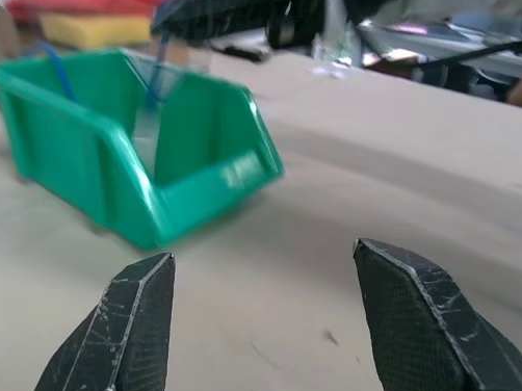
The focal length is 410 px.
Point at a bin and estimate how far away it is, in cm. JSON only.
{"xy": [124, 156], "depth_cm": 21.3}
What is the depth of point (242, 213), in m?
0.297
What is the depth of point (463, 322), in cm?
6.4
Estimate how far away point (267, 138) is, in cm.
28.2
